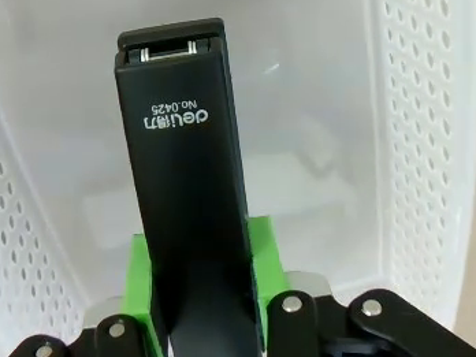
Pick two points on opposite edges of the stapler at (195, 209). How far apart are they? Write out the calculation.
Real span ≈ 2.9 cm
Opposite edges: (142, 217), (246, 203)
Span in the image = √((246 - 142)² + (217 - 203)²) = 105 px
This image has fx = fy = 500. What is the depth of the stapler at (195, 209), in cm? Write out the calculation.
Distance = focal length · real span / span in the image = 500 · 2.9 / 105 = 13.8 cm
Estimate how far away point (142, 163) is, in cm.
13.4
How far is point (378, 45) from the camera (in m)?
0.224
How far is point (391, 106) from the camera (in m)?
0.228
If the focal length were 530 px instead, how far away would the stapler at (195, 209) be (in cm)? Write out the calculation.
Distance = focal length · real span / span in the image = 530 · 2.9 / 105 = 14.6 cm
